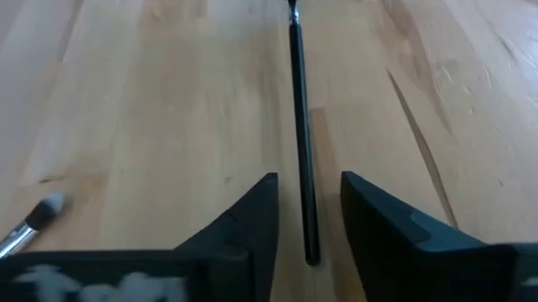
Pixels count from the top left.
Input: How far left or right of the fingertips is the slim brush handle at (298, 61)? Tell me briefly.
Output: Roughly 0.5 cm to the left.
Input: What is the forward (approach-axis) distance from the jaw tips to the slim brush handle at (298, 61)? Tell me briefly.
Output: 5.2 cm from the fingertips.
Input: I'm the arm. In my wrist camera, how far is the slim brush handle at (298, 61) above or below where I'm pointing? Tell me briefly.
Output: 4.0 cm up.
